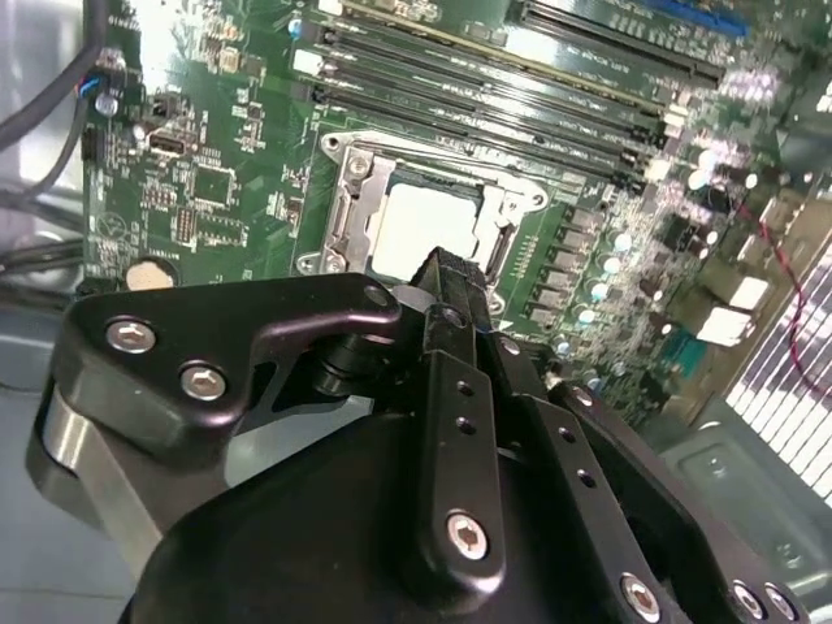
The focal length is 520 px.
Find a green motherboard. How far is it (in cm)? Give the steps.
Location: (570, 143)
Edge pixels: (86, 209), (732, 209)
Size in the image = 732 - 86 = 646 px
Actual size ≈ 28.8 cm
Depth = focal length × actual size / size in the image = 520 × 28.8 / 646 = 23.2 cm
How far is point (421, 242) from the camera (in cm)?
23.4
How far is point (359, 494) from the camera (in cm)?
7.2
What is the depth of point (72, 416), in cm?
7.1
